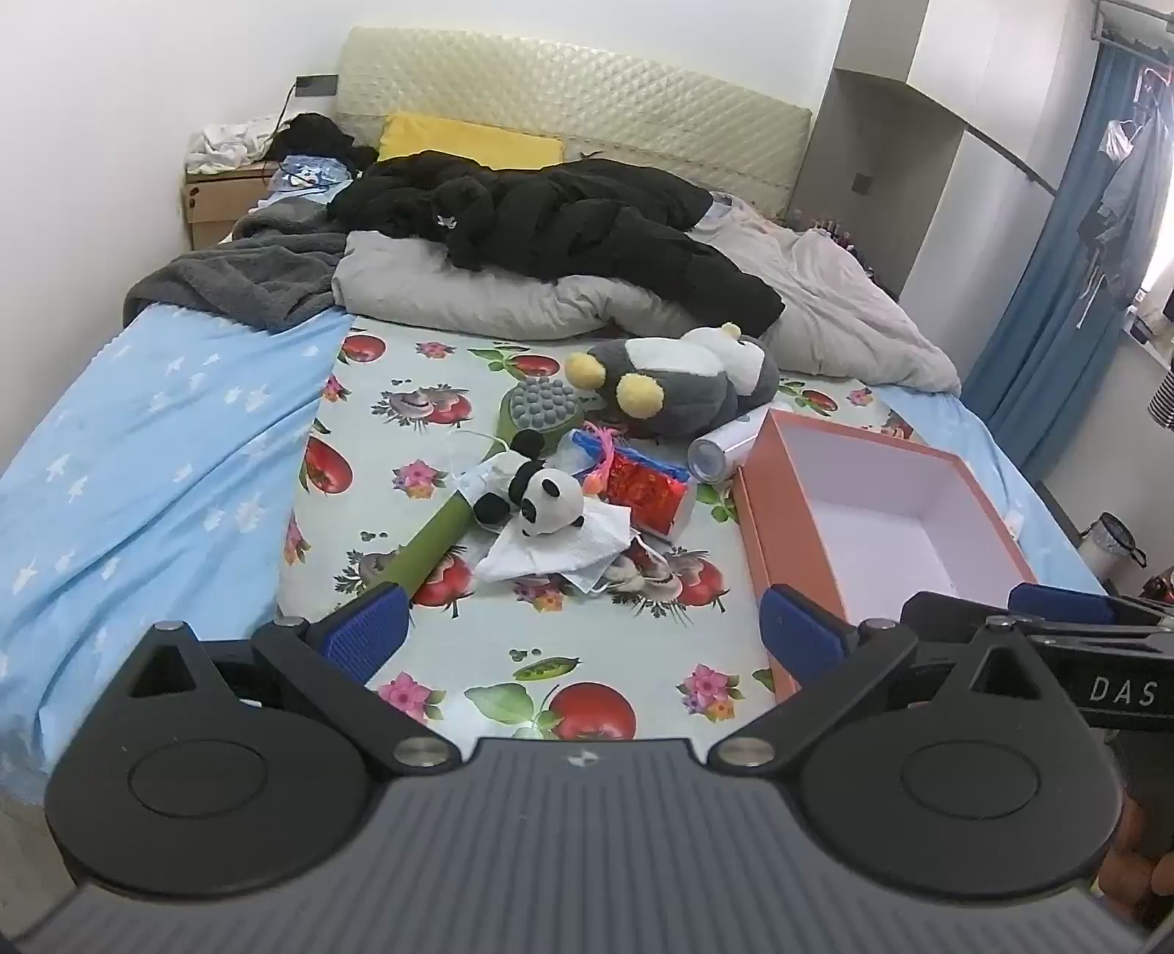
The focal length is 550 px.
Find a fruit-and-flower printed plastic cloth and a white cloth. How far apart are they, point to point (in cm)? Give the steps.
Fruit-and-flower printed plastic cloth: at (654, 657), depth ≈ 45.8 cm
White cloth: at (572, 551), depth ≈ 49.5 cm
Offset in the image plane ≈ 11.5 cm
Depth offset = 49.5 - 45.8 = 3.7 cm
Distance = √(offset in the image plane² + depth offset²) = √(11.5² + 3.7²) = 12.1 cm
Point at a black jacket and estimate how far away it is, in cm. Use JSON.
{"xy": [588, 216], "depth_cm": 85.4}
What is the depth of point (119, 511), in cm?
41.3
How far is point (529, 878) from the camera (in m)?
0.040
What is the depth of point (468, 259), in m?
0.852
